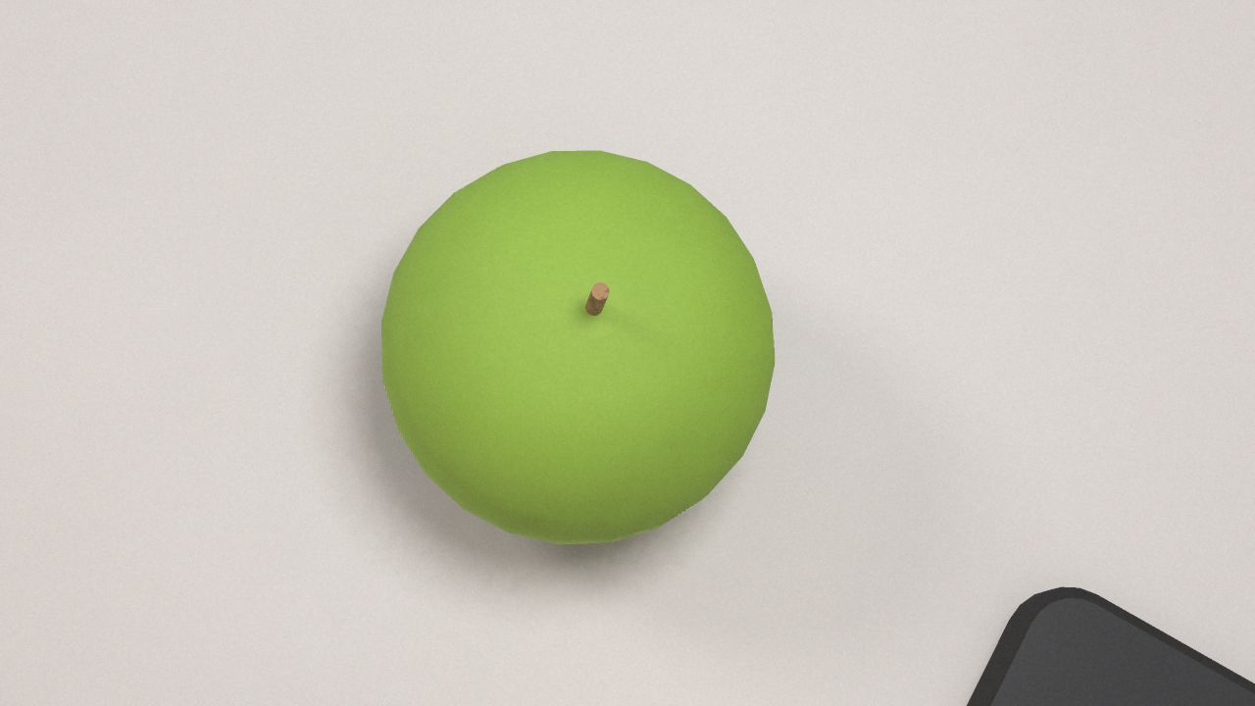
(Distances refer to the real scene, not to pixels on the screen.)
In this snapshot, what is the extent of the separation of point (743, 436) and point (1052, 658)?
0.238ft

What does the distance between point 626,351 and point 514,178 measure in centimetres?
3.3

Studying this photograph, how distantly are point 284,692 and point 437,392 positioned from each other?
67 mm

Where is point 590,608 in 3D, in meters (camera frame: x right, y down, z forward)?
(-0.006, 0.043, 0.323)

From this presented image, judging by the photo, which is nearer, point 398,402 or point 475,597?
point 398,402

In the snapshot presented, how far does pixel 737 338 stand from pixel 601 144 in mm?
69

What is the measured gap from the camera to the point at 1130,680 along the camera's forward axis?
322 millimetres

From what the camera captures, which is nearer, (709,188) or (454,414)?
(454,414)

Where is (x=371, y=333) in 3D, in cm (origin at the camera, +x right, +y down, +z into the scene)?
(-4.4, -0.3, 32.8)

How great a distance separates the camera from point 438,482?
29.6cm

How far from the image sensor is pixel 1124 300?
34.4cm

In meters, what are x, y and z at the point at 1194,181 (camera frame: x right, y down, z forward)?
(0.104, -0.031, 0.350)

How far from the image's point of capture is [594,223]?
0.279 meters

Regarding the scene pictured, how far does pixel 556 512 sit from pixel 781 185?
8.7 cm

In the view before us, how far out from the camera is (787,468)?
0.332 m

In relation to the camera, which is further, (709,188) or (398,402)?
(709,188)

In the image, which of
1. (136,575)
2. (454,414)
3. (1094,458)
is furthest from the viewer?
(1094,458)

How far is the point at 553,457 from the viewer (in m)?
0.277

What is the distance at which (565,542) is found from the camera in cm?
29.7

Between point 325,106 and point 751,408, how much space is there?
0.326 feet

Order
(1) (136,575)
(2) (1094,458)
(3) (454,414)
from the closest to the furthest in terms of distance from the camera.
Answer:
(3) (454,414)
(1) (136,575)
(2) (1094,458)

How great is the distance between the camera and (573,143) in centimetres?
33.9

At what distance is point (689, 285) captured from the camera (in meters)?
0.280
